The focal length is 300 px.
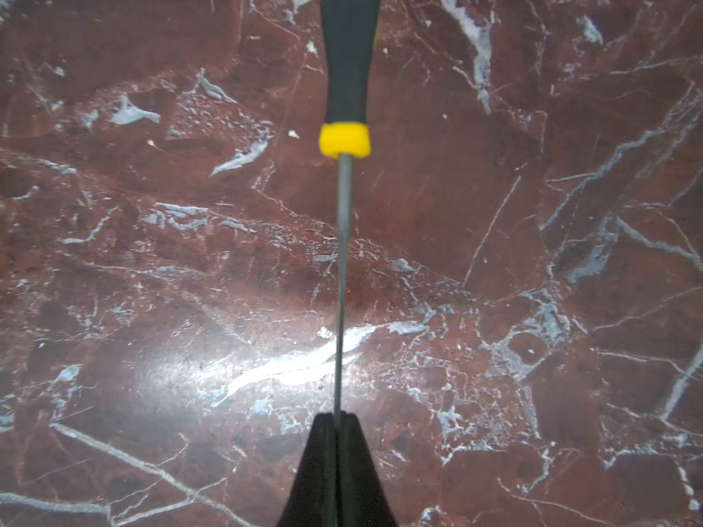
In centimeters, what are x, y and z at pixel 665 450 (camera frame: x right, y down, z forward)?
(17.8, 9.9, 18.1)

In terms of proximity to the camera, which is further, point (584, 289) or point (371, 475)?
point (584, 289)

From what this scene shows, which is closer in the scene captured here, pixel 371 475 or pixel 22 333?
pixel 371 475

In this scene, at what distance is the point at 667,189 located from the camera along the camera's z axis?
0.16 m

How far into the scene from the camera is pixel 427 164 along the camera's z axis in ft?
0.51

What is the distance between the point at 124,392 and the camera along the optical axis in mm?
165

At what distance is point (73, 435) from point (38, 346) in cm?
5.3

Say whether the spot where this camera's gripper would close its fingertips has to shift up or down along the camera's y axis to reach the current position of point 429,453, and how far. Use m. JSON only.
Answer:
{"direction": "down", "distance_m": 0.053}

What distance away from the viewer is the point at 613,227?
165mm

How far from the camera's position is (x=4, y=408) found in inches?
6.41

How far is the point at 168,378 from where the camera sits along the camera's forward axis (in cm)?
16.5

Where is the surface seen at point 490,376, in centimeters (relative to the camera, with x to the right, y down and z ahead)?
(7.7, 5.9, 17.2)

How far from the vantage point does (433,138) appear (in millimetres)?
155

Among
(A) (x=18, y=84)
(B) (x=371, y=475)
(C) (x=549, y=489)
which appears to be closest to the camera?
(B) (x=371, y=475)

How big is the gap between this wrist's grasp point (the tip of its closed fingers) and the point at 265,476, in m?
0.11

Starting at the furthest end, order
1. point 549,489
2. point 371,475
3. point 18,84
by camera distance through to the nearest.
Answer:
point 549,489 → point 18,84 → point 371,475

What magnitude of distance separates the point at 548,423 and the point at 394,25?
0.22m

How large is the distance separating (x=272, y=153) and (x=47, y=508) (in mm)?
244

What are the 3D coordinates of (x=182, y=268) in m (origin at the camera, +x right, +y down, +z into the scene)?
(-0.094, 0.002, 0.157)

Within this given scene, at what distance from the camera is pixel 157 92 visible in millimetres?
146

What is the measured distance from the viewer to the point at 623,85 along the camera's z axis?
6.14 inches

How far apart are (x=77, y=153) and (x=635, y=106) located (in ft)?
0.95

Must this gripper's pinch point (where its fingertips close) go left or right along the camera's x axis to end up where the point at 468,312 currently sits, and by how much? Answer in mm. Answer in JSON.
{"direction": "right", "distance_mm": 69}

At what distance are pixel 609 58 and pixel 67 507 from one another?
0.38 metres

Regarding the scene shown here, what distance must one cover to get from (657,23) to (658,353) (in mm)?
159

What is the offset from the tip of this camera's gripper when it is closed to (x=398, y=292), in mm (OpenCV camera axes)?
(31, -35, 68)

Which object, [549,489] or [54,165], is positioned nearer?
[54,165]
